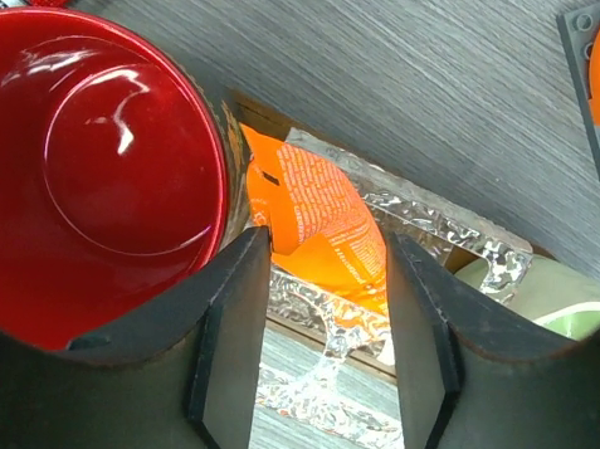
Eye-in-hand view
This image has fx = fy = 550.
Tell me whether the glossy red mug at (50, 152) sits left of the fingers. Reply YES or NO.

YES

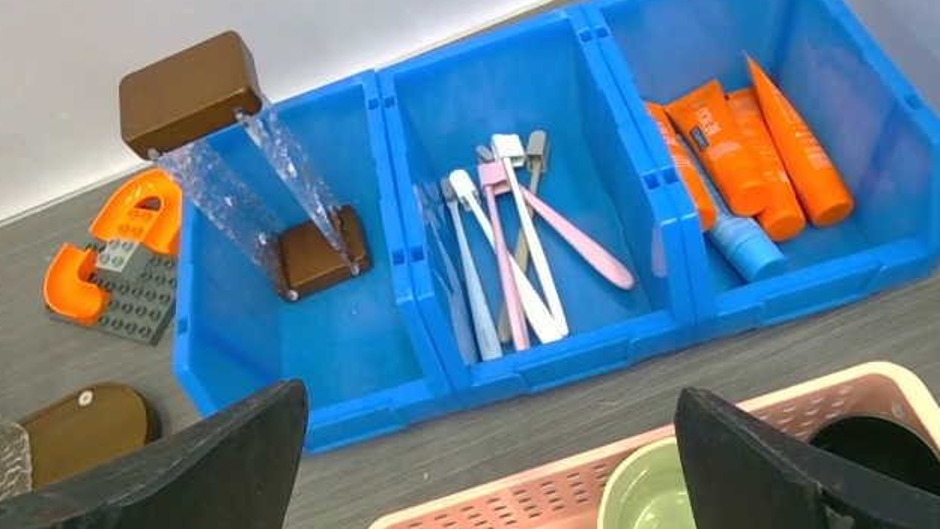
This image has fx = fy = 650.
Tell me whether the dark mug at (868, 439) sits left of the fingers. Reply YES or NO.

NO

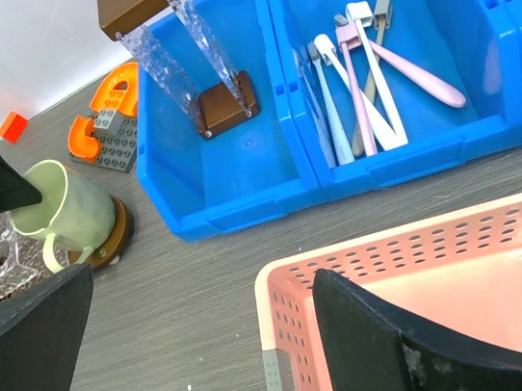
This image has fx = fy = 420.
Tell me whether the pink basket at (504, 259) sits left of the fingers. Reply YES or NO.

NO

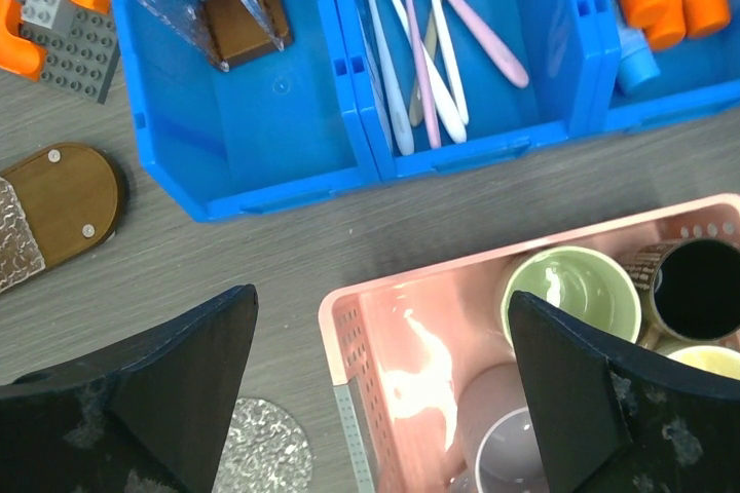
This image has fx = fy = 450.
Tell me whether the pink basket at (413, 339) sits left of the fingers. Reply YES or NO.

NO

